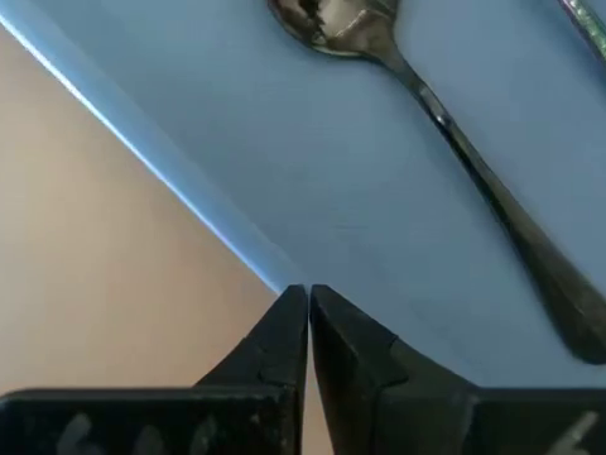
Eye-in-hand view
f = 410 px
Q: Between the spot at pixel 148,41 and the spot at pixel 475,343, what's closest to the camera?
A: the spot at pixel 148,41
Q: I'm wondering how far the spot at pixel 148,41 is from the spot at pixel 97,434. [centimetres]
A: roughly 14.7 cm
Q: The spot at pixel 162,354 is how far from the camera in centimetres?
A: roughly 18.0 cm
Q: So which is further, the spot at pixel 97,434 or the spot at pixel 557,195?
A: the spot at pixel 557,195
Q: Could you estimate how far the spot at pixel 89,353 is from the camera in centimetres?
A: roughly 18.1 cm
